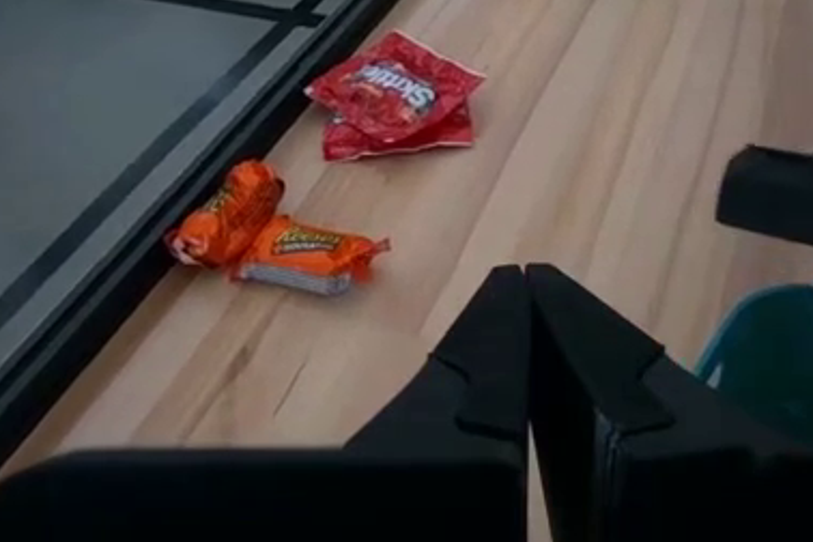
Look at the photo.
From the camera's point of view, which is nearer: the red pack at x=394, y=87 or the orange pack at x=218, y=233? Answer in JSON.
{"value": "orange pack"}
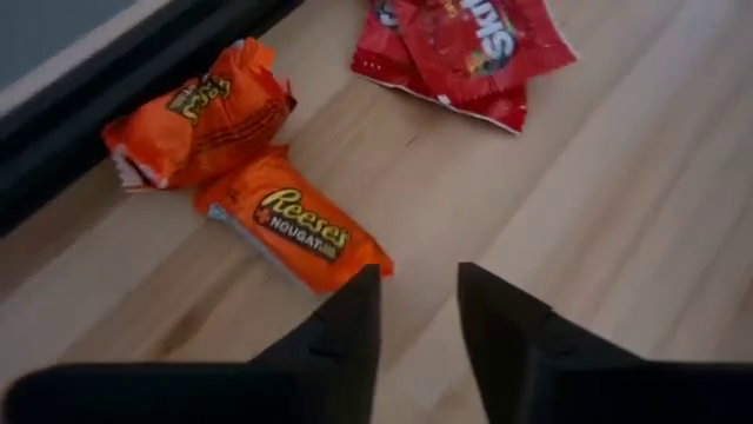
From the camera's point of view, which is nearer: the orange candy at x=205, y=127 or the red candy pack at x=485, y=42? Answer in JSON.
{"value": "orange candy"}
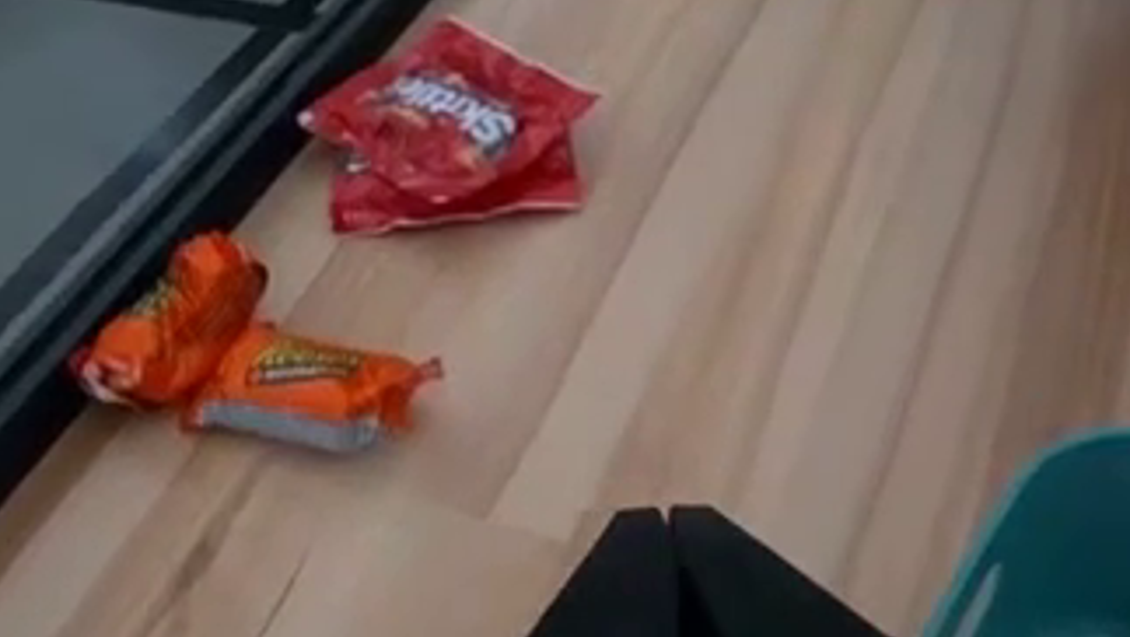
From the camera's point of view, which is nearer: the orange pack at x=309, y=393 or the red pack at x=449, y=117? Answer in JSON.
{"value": "orange pack"}
